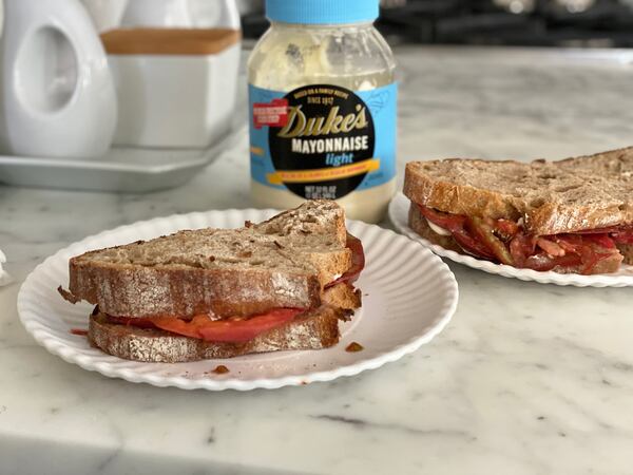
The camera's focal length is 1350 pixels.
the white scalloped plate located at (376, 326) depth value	28.7 inches
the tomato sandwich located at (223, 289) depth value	27.3 inches
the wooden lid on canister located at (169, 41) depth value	40.2 inches
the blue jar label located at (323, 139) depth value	33.0 inches
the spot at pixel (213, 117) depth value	41.1 inches
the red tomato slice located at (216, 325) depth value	27.1 inches
